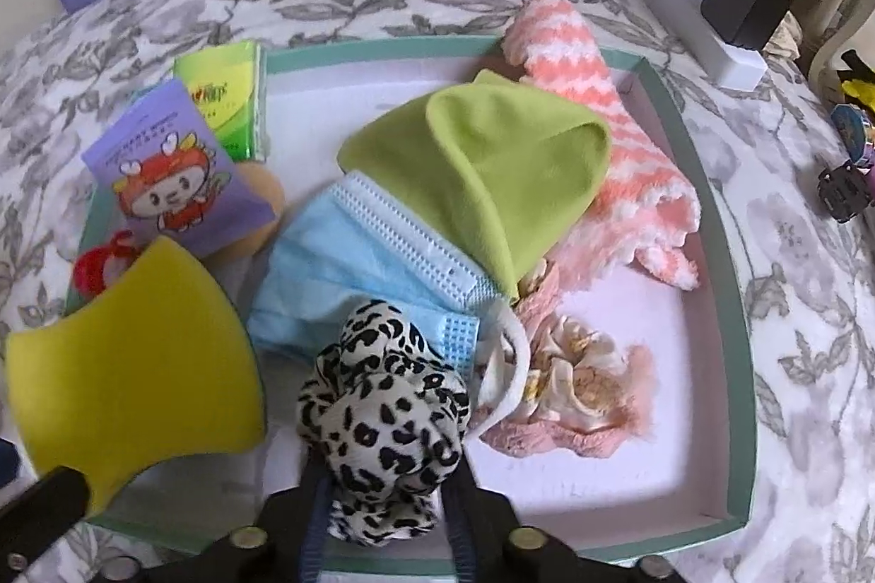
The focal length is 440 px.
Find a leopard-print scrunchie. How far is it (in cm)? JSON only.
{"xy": [381, 423], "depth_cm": 10.1}
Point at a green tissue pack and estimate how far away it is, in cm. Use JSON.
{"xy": [223, 98], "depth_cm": 17.1}
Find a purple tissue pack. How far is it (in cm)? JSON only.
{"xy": [169, 176], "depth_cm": 15.2}
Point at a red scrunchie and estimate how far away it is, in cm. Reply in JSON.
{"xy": [99, 268], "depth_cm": 16.5}
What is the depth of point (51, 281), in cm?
20.7
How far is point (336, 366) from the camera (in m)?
0.12
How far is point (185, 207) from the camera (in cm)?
14.9
